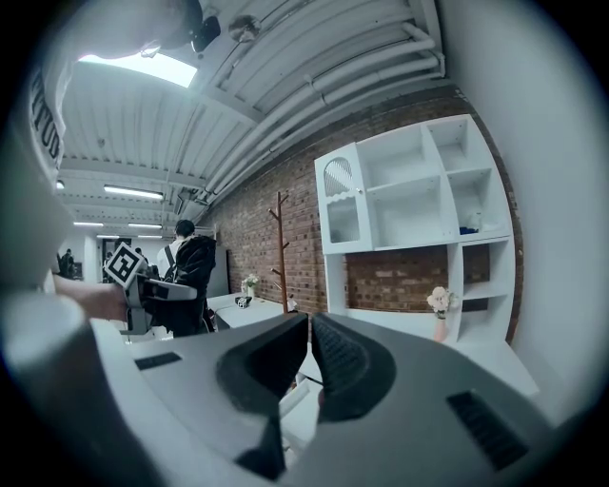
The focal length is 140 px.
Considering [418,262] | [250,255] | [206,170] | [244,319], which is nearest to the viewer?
[418,262]

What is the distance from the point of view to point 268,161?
1.758m

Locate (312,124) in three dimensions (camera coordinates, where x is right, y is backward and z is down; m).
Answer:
(0.024, -1.159, -1.167)

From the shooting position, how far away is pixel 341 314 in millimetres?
948

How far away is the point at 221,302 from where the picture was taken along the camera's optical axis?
4.982 ft

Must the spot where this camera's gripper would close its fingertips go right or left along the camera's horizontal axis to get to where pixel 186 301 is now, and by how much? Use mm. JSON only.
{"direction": "left", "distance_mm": 222}

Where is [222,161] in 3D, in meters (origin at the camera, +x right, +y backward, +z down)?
(-1.493, -2.028, -1.414)

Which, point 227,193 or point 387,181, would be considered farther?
point 227,193

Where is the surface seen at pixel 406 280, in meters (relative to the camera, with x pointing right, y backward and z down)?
(0.644, -0.842, 0.239)

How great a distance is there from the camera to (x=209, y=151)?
1.729m

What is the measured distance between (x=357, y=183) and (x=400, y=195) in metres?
0.287

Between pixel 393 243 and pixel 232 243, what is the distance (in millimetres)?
2358

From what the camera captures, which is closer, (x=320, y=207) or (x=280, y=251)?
(x=320, y=207)

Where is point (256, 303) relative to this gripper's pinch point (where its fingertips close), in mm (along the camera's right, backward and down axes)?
(-606, -1417, 629)

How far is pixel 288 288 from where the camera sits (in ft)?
4.827

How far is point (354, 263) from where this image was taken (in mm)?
1065

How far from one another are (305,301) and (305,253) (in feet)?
1.552

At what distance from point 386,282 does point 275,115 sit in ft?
5.472

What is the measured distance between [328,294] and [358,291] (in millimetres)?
325

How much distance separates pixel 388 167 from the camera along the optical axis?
2.763ft

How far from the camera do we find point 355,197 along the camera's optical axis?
742 mm

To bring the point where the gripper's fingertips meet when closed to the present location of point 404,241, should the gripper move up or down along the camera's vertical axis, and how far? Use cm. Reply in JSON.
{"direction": "up", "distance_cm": 7.3}

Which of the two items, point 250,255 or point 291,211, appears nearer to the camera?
point 291,211

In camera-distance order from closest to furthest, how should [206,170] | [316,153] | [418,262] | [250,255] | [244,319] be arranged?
[418,262] < [244,319] < [316,153] < [250,255] < [206,170]

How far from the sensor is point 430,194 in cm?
69.1

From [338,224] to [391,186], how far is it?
35.4 centimetres

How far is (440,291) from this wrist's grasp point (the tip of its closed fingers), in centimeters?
74.7
